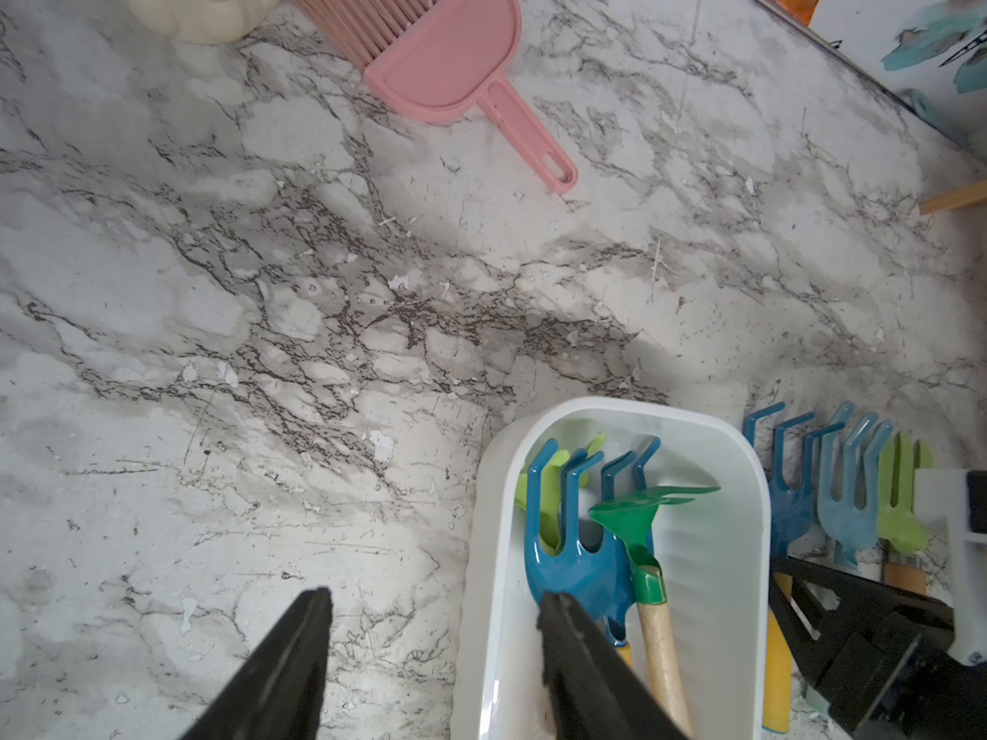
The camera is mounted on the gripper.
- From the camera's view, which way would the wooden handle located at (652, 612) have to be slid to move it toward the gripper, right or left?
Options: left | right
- left
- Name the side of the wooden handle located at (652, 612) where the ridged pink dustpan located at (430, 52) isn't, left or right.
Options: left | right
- right
